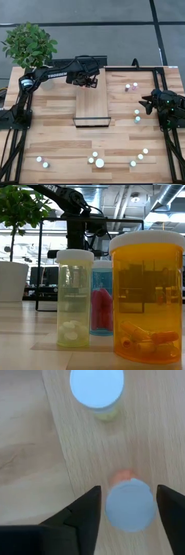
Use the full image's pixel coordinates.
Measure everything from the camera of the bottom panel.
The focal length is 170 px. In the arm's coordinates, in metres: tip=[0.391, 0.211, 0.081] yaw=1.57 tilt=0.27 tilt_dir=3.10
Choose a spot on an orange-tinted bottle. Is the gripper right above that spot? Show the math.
Orange-tinted bottle: pixel (128, 504)
Where the gripper would land: (128, 493)
Gap right in the picture ~ -0.002 m
Gap up in the picture ~ 0.000 m
Picture right, in the arm's axes = (cos(yaw), sin(yaw)) = (cos(1.57), sin(1.57)) = (0.001, 1.000)
Picture up, in the arm's axes = (-sin(yaw), cos(yaw)) = (-1.000, 0.001)
Move = gap right * picture right + gap up * picture up = -0.002 * (0.001, 1.000) + 0.000 * (-1.000, 0.001) = (0.000, -0.002) m
New position = tip + move = (0.391, 0.211) + (0.000, -0.002) = (0.391, 0.209) m
Distance to move = sqrt(0.000**2 + (-0.002)**2) = 0.002 m
Lined up (within 0.02 m)? 0.002 < 0.02, so yes
